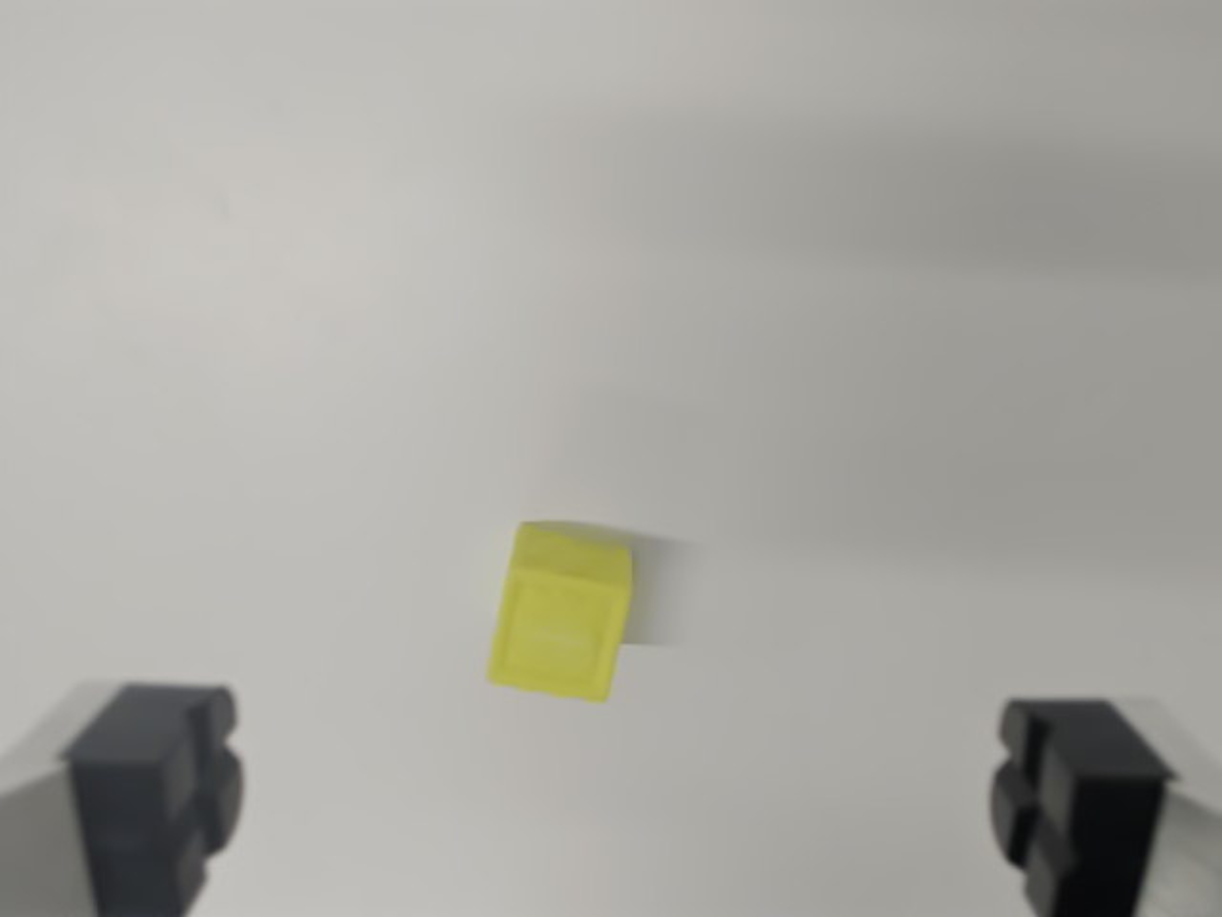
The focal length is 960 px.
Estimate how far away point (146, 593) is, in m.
0.461
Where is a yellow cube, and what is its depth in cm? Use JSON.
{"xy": [566, 602], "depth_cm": 40.9}
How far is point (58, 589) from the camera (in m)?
0.460
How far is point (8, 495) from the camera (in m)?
0.448
